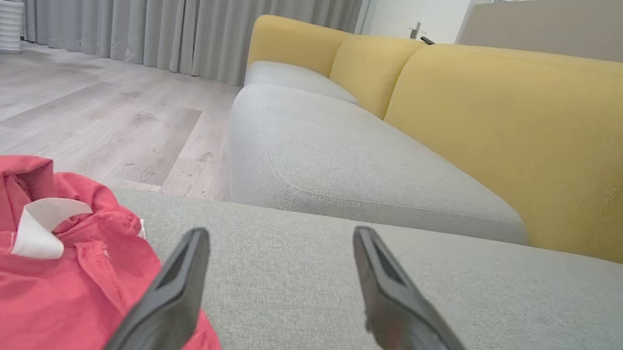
(1) Give the depth of the spot at pixel (190, 61) relative to the camera. No need to be exact.
Solution: 346 centimeters
(2) How far away does the spot at pixel (257, 92) sit from the point where this was shot? No need to be exact.
Solution: 132 centimeters
(3) Are the camera and the spot at pixel (364, 49) separated by more than 90 centimeters? Write 1 for yes and 0 for no.
Solution: 1
(4) which is deeper the spot at pixel (598, 5) or the spot at pixel (310, 300)
Solution: the spot at pixel (598, 5)
(5) Find the distance between the spot at pixel (22, 74) and the camera. No need to be exact.
Solution: 207 centimeters
